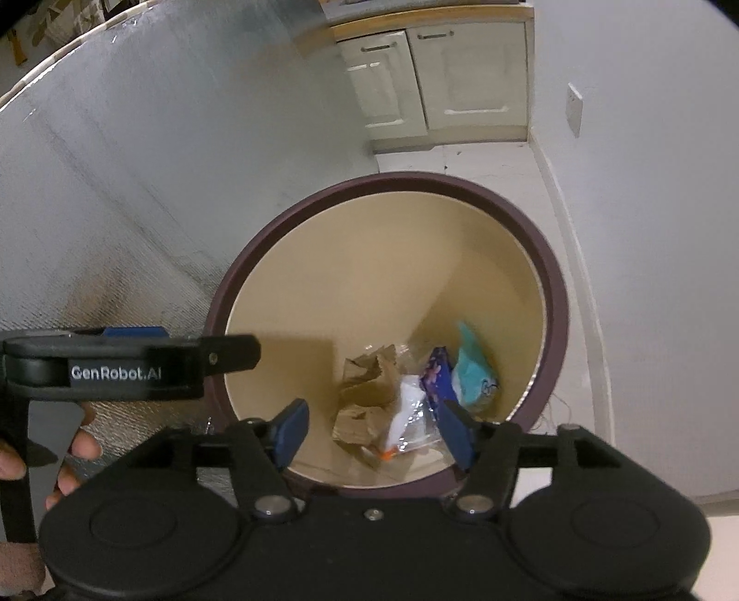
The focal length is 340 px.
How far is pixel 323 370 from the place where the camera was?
0.382 meters

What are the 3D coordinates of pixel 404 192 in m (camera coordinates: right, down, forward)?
(0.022, -0.105, 0.268)

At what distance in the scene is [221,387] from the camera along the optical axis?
217mm

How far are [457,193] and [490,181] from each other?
0.812m

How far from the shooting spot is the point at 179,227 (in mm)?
323

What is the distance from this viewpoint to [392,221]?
0.297 meters

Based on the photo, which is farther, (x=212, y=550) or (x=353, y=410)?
(x=353, y=410)

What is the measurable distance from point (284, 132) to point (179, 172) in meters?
0.261

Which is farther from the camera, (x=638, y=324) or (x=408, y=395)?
(x=638, y=324)

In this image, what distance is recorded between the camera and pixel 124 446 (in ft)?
0.788

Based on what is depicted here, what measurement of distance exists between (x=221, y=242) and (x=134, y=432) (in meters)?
0.249

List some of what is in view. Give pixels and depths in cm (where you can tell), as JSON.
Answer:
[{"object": "clear plastic bag", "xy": [407, 416]}, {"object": "teal pack", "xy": [476, 370], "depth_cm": 36.4}, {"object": "purple flowered wrapper", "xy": [439, 375], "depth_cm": 38.9}]

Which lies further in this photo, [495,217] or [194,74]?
[194,74]

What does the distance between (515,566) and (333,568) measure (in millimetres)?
28

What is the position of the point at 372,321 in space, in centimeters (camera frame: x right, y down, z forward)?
(-0.6, 0.1, 41.6)

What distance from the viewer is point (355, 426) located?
0.374 metres

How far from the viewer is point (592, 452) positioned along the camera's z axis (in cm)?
7.2

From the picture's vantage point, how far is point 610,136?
428mm
